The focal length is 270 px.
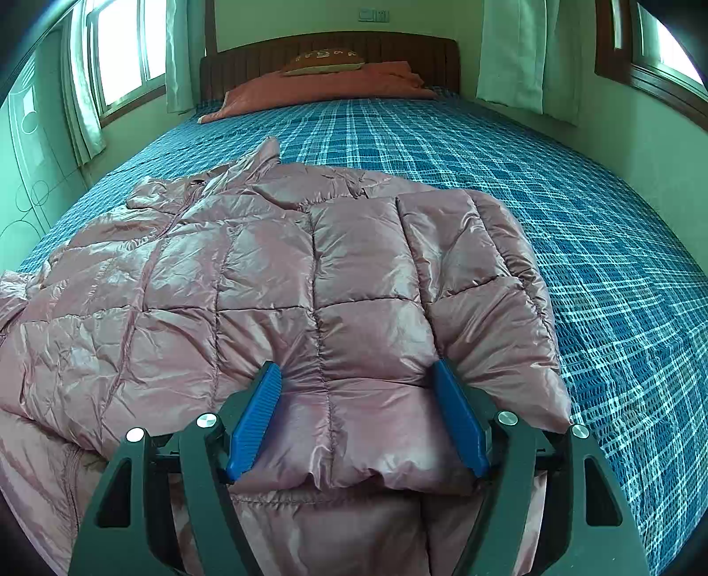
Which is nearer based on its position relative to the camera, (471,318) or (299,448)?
(299,448)

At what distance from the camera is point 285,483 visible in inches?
3.11

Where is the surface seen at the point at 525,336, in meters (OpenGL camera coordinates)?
(0.071, -0.017, -0.101)

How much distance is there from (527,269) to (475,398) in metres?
0.083

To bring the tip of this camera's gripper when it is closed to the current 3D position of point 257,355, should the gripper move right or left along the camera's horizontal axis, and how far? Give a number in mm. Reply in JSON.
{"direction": "left", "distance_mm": 46}

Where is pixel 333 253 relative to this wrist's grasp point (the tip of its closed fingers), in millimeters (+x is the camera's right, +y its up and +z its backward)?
(-14, 60, -15)

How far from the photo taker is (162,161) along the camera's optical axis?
45.3 centimetres

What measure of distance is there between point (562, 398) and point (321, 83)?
116.1 centimetres

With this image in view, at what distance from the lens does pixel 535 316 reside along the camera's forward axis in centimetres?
10.5

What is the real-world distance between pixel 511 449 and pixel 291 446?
72mm

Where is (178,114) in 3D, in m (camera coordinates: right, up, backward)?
(-1.074, 1.091, -1.095)

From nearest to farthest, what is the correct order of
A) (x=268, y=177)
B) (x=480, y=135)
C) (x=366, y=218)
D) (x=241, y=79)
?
(x=366, y=218) < (x=268, y=177) < (x=480, y=135) < (x=241, y=79)

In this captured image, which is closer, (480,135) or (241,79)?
(480,135)

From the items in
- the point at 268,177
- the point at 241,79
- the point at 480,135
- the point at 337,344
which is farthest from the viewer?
the point at 241,79

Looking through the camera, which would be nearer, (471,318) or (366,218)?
(471,318)

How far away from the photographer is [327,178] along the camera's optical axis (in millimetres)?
223

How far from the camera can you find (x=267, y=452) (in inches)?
3.33

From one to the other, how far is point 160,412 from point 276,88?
118.9cm

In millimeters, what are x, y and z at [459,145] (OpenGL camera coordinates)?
(160, 237, -359)

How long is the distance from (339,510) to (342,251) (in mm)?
123

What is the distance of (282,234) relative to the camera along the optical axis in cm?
15.9

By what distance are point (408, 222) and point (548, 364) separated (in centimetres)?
11.0

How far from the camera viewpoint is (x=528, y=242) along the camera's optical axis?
5.64 inches

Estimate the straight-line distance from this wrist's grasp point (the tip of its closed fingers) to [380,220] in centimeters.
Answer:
8.7

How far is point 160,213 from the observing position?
0.663 ft

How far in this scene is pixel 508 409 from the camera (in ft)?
0.288

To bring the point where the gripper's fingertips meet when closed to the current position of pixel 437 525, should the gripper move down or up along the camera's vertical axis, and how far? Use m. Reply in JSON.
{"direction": "down", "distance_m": 0.050}
